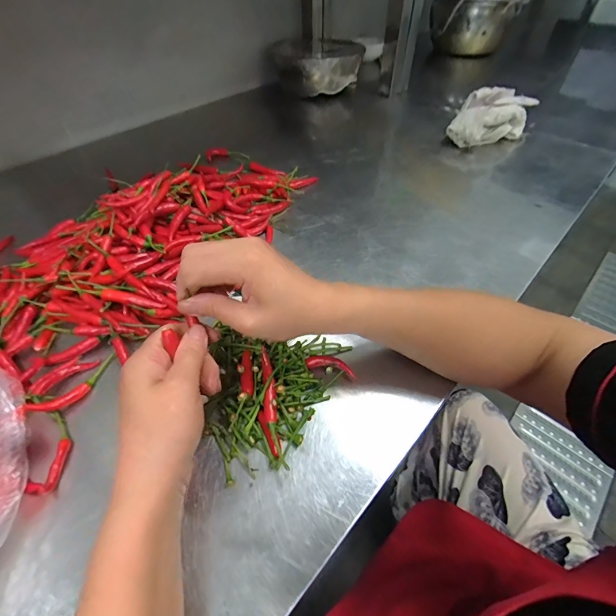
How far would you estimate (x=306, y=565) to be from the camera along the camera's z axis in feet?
0.811

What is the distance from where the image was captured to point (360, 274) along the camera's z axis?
1.436 feet

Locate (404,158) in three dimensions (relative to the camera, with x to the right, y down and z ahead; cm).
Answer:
(18.6, -28.9, 65.9)

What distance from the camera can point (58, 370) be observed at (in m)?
0.337

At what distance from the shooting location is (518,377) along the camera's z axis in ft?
0.977

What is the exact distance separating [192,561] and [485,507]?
0.455m

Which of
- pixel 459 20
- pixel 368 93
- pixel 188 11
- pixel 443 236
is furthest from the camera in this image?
pixel 459 20

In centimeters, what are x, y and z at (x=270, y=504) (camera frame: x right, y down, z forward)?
(-2.9, 15.6, 27.1)

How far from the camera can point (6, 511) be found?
24.5 cm

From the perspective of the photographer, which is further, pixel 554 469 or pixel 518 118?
pixel 518 118

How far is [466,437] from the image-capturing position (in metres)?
0.591

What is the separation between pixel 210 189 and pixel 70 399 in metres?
0.323

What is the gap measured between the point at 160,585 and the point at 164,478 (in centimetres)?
5.8

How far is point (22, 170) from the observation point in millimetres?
646

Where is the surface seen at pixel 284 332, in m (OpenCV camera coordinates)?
(-0.019, 0.019, 0.265)

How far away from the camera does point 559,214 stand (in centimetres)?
51.7

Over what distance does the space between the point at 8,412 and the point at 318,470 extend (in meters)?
0.250

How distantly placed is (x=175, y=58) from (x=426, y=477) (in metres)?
1.110

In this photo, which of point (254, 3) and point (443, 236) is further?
point (254, 3)

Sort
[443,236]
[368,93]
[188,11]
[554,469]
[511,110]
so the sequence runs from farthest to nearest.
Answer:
[368,93] → [188,11] → [511,110] → [554,469] → [443,236]

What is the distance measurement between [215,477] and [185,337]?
121 mm

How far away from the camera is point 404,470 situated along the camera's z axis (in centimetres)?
80.9

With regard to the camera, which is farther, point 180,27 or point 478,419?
point 180,27
